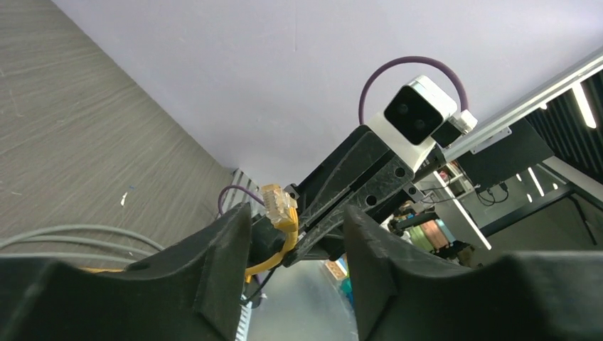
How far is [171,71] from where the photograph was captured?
67.7cm

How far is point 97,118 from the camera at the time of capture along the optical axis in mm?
514

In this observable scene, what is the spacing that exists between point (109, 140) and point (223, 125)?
273 mm

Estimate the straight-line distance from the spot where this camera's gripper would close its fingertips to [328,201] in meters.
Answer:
0.072

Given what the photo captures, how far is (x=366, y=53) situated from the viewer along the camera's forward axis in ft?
2.192

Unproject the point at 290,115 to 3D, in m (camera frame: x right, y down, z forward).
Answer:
(-0.026, -0.136, 0.729)

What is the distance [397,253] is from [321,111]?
666 mm

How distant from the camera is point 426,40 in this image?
2.152 ft

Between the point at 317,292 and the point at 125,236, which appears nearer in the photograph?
the point at 125,236

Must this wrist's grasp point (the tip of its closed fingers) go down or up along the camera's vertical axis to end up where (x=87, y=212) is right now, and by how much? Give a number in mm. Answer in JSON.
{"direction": "down", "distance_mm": 35}

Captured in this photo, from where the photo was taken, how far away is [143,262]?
7.6 cm

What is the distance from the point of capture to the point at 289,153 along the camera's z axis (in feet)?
2.545

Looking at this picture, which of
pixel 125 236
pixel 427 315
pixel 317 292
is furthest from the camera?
pixel 317 292

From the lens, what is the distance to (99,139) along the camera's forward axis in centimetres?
49.1

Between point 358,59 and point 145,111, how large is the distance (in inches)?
18.33

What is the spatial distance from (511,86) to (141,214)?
2.661 feet

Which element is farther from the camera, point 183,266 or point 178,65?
point 178,65

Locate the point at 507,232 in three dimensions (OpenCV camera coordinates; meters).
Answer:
(2.984, 0.871, 4.404)

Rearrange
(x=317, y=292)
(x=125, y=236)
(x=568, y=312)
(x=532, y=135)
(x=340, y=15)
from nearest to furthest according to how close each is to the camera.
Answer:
(x=568, y=312) < (x=125, y=236) < (x=340, y=15) < (x=317, y=292) < (x=532, y=135)

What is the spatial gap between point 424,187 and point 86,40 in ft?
3.280

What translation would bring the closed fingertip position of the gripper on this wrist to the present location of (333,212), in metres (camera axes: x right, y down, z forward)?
(0.025, 0.010, 0.065)

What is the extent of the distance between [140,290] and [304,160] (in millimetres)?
742

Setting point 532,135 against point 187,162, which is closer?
point 187,162

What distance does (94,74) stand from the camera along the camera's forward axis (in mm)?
570

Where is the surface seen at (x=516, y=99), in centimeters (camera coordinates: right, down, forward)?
(50.8, -17.2, 71.7)

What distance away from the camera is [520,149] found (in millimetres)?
868

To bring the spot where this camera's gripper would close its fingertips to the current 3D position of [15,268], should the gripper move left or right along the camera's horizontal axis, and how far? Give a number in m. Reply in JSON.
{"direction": "left", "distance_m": 0.029}
